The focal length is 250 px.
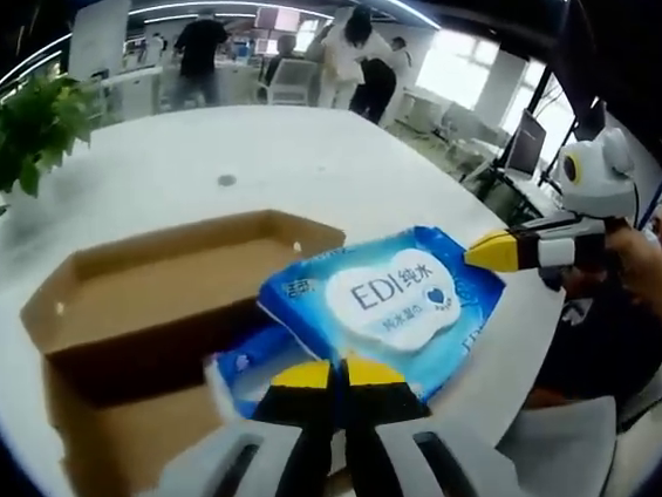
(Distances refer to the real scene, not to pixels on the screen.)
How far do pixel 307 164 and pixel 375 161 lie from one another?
0.713ft

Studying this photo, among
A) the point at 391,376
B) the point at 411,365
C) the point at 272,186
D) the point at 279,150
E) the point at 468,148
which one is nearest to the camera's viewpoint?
the point at 391,376

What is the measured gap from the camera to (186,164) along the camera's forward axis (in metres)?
0.449

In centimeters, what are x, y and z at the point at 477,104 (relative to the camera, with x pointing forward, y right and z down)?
(346.2, 271.1, -269.8)

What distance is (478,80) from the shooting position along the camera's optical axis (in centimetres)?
323.9

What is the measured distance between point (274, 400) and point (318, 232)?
0.189m

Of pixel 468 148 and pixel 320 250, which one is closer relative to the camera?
pixel 320 250

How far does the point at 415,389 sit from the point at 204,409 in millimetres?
192

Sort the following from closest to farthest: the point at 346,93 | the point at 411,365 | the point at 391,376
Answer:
1. the point at 391,376
2. the point at 411,365
3. the point at 346,93

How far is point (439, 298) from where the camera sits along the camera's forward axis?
0.535 ft

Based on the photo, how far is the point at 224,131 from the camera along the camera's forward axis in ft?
1.970

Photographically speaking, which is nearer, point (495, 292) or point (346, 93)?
point (495, 292)

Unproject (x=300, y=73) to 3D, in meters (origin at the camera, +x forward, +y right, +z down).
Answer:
(2.039, -0.323, -1.768)

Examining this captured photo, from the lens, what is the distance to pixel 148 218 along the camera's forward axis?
32.1 centimetres

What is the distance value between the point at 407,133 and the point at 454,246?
4.479 metres

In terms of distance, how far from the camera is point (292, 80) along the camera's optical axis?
2.067 meters

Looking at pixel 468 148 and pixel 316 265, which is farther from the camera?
pixel 468 148

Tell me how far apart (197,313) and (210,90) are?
282.6 cm

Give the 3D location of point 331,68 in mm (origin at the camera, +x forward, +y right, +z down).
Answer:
(1873, -15, -1678)

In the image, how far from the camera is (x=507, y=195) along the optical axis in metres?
1.827

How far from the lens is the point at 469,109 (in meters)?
3.597

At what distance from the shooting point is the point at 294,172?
50.6 centimetres

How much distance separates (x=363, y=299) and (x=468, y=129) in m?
4.880
